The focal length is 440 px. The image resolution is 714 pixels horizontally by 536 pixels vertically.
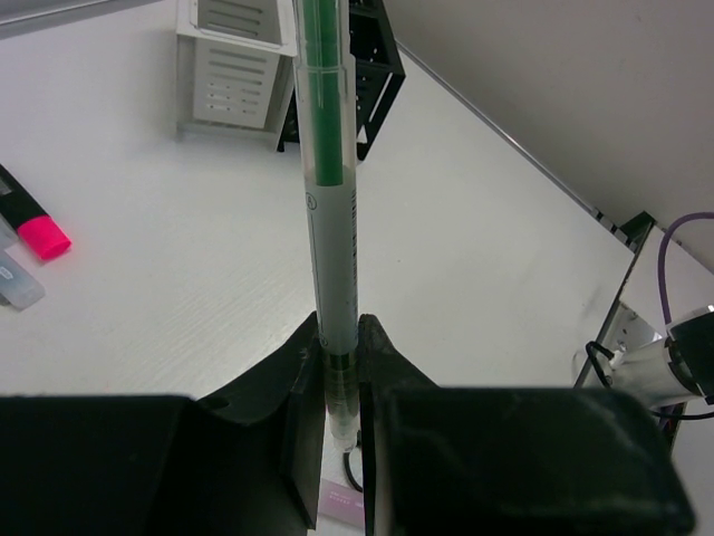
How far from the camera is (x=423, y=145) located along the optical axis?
1.951 ft

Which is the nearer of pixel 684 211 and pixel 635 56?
pixel 635 56

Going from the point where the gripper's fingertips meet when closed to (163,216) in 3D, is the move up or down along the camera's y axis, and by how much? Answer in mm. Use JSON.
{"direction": "up", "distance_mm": 71}

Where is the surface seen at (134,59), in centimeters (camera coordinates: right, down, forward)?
(-25.9, -24.5, 49.5)

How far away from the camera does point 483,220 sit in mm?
563

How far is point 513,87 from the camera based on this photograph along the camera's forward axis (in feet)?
2.270

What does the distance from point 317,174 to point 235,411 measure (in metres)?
0.044

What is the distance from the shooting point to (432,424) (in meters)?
0.033

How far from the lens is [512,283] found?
52.7 centimetres

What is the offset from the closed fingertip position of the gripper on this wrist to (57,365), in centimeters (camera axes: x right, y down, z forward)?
(-22.4, 5.4, 17.8)

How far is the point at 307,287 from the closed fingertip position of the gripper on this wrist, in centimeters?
28.6

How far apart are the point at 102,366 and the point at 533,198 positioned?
0.563 meters

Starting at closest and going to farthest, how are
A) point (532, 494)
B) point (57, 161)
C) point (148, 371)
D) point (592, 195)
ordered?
point (532, 494)
point (148, 371)
point (57, 161)
point (592, 195)

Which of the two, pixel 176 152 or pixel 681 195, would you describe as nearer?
pixel 176 152

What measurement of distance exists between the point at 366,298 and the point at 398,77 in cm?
22.5

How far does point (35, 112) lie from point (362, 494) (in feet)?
1.541

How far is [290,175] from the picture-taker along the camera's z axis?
492mm

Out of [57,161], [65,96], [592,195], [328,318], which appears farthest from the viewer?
[592,195]

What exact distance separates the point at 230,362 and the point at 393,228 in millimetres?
238

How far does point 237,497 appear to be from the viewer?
5.3 centimetres

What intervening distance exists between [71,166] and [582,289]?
0.596 m

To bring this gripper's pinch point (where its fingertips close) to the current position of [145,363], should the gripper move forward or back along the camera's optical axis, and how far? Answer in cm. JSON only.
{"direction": "forward", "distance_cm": 20.0}

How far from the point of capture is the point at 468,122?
2.152ft

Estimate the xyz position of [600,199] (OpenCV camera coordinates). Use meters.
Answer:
(0.395, -0.122, 0.709)

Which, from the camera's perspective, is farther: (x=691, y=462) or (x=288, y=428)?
(x=691, y=462)

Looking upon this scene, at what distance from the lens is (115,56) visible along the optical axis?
488 millimetres

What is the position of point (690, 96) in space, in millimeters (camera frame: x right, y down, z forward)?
(430, -230, 561)
